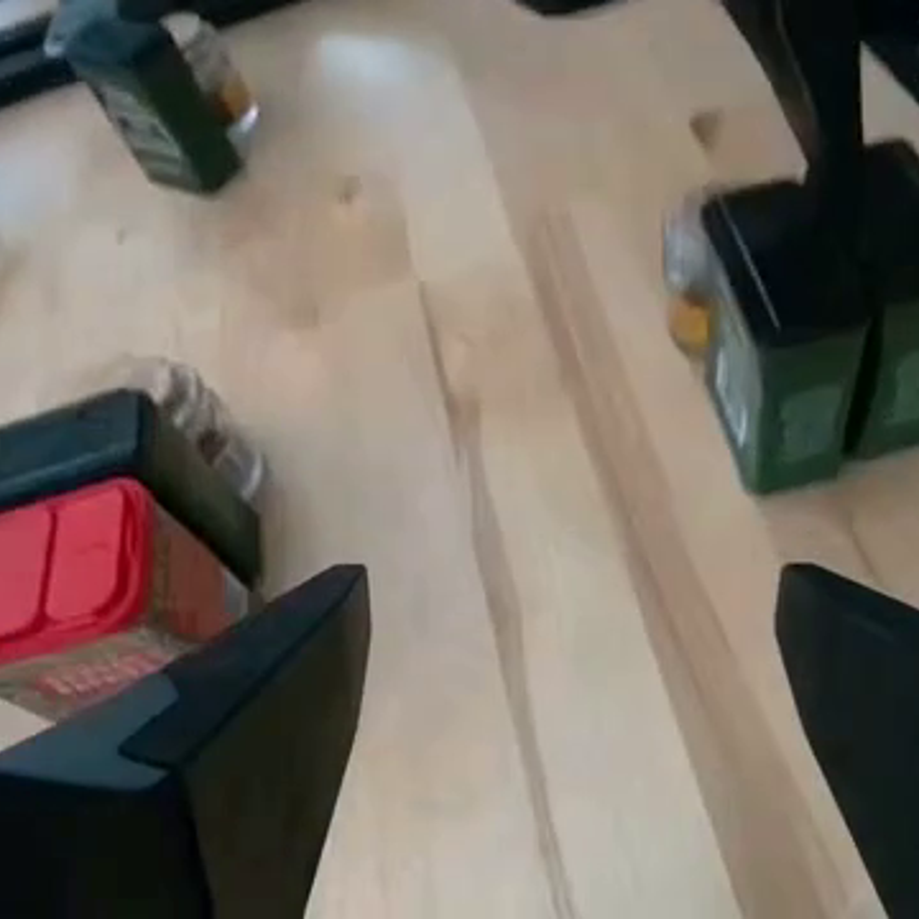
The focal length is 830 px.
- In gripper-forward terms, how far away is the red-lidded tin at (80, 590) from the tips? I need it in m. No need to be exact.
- 0.09 meters more.
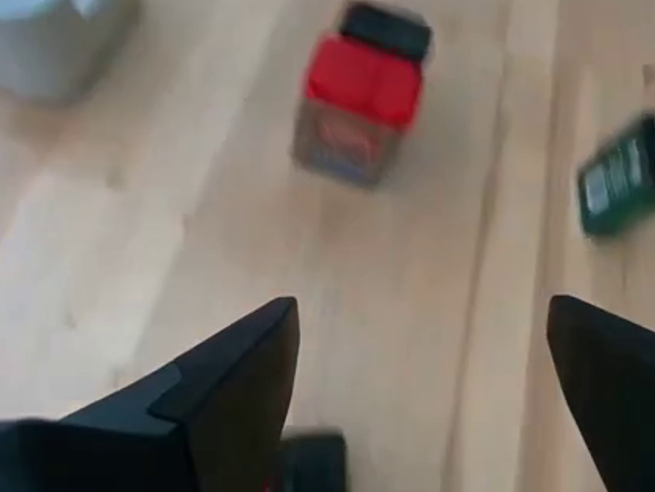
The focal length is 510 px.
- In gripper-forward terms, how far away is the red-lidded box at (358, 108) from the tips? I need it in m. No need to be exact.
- 0.19 meters more.
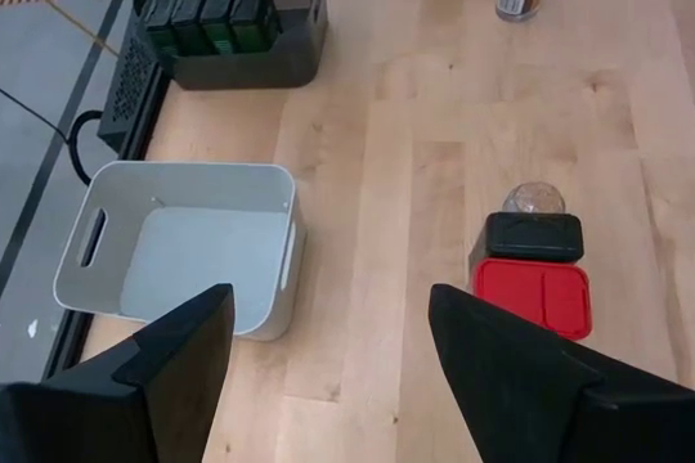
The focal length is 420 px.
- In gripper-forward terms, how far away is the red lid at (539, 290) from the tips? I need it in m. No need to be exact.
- 0.13 meters more.
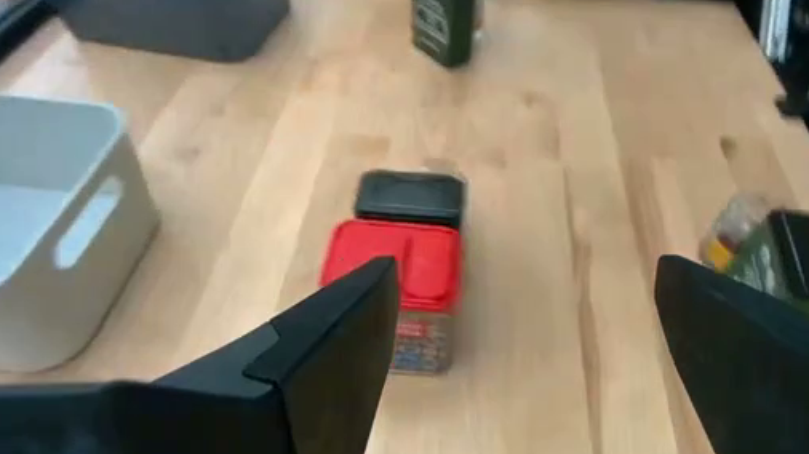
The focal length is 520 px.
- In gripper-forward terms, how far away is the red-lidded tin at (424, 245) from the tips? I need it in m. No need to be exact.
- 0.14 meters more.
